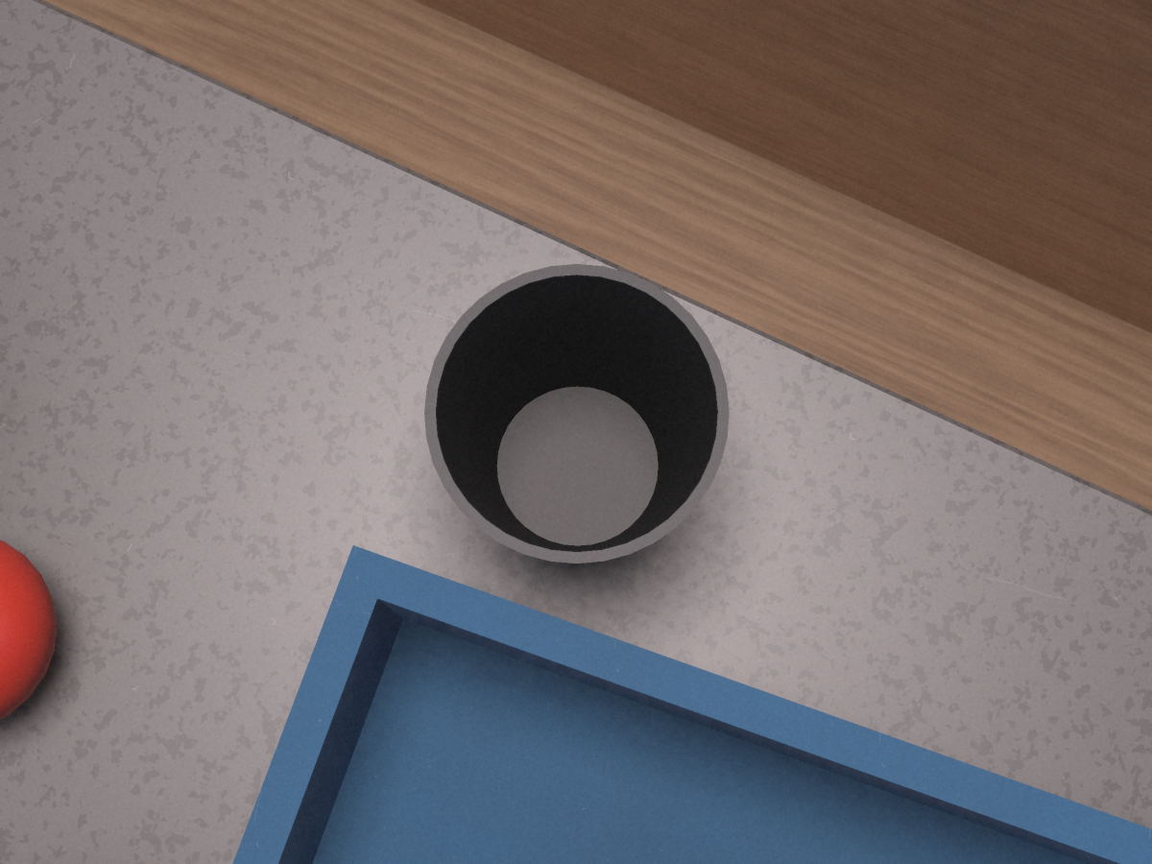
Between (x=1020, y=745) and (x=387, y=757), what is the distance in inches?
7.64

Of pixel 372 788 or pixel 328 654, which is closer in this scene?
pixel 328 654

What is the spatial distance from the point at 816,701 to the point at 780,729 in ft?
0.256

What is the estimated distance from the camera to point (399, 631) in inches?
22.20

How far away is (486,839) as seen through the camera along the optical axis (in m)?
0.553

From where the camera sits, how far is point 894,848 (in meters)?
0.552

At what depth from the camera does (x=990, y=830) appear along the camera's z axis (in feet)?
1.813

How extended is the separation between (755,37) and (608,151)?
0.759 feet

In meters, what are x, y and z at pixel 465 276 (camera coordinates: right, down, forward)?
(-0.036, -0.050, 0.587)

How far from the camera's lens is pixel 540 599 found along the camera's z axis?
56.8 cm

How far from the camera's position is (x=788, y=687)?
1.848 feet

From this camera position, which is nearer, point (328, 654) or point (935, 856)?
point (328, 654)

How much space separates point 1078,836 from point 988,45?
691 millimetres

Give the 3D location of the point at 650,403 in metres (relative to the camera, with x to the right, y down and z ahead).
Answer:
(0.023, -0.009, 0.557)

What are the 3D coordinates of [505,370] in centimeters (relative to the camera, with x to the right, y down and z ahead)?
(-2.1, -1.8, 53.6)

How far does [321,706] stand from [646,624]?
120 mm

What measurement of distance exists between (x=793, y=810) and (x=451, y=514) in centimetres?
13.9

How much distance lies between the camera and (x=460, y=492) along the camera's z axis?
47.9cm

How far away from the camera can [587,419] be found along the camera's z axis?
57.4cm

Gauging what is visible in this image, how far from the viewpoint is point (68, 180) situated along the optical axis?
0.593m
